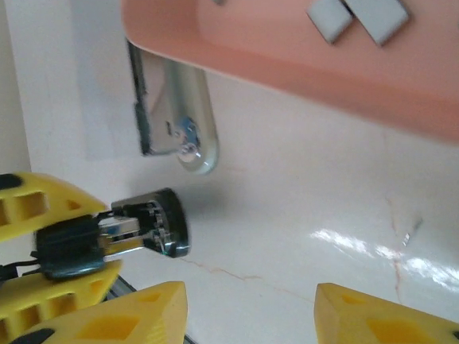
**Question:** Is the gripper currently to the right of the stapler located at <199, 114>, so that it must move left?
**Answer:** Yes.

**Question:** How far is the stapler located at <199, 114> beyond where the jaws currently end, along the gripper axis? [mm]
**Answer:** 113 millimetres.

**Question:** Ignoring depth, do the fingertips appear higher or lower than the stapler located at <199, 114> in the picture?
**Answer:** Lower.

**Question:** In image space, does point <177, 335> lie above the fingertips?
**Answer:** No.

